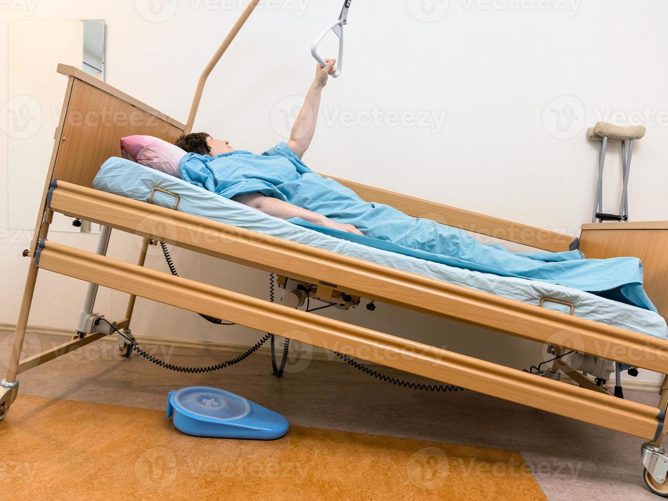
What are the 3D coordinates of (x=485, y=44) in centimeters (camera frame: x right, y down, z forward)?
(74, -101, 235)

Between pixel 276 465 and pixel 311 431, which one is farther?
pixel 311 431

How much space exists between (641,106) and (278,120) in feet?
5.82

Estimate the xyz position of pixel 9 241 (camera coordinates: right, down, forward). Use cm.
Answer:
(-177, -5, 256)

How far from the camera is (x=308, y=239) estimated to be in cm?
144

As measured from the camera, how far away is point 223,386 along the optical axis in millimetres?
1945

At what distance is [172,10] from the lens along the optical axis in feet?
8.07

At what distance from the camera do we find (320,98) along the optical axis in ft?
7.59

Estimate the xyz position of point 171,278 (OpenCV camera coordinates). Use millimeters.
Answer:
(-483, 83, 1410)

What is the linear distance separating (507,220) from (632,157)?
29.9 inches

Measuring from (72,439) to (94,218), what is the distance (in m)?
0.66

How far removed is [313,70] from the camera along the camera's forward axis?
2.42 meters

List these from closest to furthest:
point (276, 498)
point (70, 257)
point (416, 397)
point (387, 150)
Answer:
point (276, 498), point (70, 257), point (416, 397), point (387, 150)

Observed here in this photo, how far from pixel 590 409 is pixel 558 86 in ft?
5.38

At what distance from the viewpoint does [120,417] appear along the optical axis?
1.56m

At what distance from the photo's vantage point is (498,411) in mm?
1989

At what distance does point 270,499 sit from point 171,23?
232 centimetres

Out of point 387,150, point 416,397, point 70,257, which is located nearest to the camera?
point 70,257

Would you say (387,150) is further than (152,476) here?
Yes

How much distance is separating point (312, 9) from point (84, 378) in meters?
2.01

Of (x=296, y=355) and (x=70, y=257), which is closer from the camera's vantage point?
(x=70, y=257)

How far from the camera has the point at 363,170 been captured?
244 centimetres

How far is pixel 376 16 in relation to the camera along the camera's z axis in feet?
7.78
